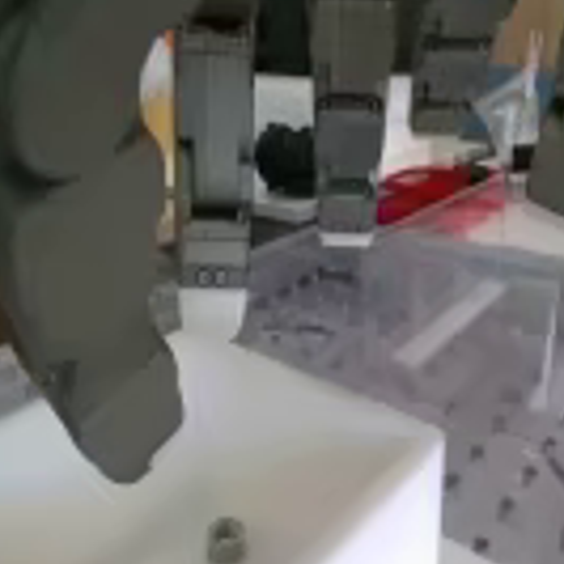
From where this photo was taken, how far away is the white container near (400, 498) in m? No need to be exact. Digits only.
0.14

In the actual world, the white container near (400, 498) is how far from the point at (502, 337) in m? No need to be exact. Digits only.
0.15

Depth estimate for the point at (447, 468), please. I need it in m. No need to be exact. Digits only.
0.24

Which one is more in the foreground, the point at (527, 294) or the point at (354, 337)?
point at (527, 294)

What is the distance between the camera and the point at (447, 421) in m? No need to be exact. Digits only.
0.27

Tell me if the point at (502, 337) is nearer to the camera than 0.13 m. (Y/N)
N.

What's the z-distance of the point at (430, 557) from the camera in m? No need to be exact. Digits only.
0.16

